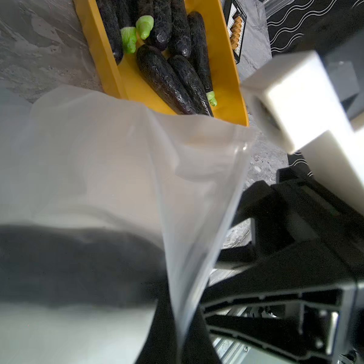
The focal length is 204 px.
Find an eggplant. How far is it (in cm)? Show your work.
Position in the image: (167, 81)
Endpoints: (153, 90), (175, 75)
Size in pixels = √((175 − 153)² + (90 − 75)²) = 27 px
Real size ≈ 4.0 cm
Distance = focal length × real size ÷ size in pixels = 204 × 4.0 ÷ 27 = 30.2 cm
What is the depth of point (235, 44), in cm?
46.9
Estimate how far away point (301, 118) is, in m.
0.078
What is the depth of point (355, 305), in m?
0.089
